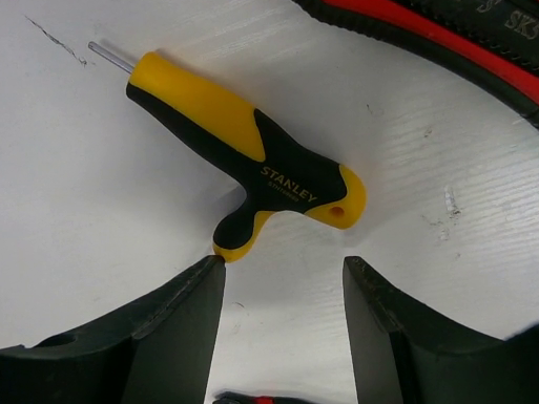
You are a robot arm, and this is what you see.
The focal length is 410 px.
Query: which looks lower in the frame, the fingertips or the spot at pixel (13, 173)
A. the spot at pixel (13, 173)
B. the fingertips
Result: B
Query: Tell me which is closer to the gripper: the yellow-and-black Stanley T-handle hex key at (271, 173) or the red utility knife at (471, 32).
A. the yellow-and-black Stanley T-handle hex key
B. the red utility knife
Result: A
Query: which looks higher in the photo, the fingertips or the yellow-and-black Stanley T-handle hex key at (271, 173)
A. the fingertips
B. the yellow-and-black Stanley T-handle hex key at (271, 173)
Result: B
